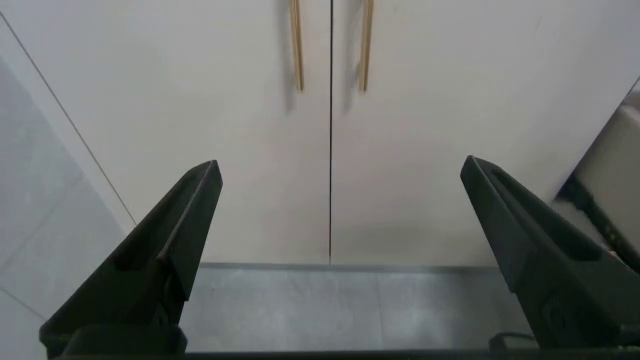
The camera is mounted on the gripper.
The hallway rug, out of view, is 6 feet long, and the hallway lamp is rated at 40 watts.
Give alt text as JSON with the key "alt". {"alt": "White cabinet with gold-toned handles above a grey tiled floor, seen between two black gripper fingers"}
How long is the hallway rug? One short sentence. The hallway rug is 6 feet long.
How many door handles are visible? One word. Two
From the cabinet doors at pixel x=451, y=119, how far is point x=185, y=147, in m? Tell me briefly. About 0.376 metres apart.
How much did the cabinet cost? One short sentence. The photo can't show what the cabinet cost.
